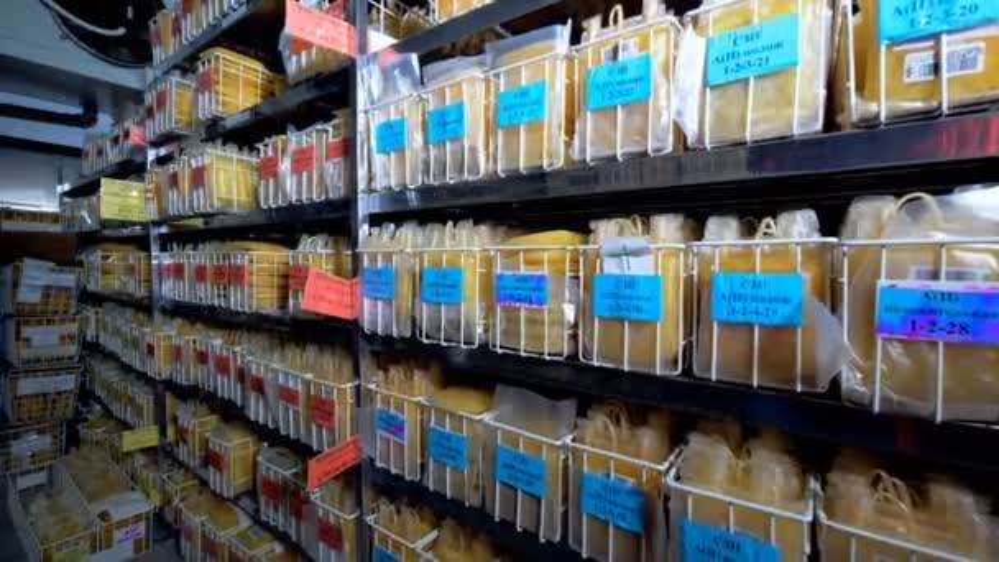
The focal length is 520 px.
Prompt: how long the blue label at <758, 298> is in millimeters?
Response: 98 millimetres

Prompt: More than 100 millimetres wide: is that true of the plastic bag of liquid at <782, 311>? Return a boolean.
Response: True

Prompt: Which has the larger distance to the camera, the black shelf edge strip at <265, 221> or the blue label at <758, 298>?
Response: The black shelf edge strip

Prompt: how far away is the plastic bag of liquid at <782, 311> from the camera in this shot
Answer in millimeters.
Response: 547 millimetres

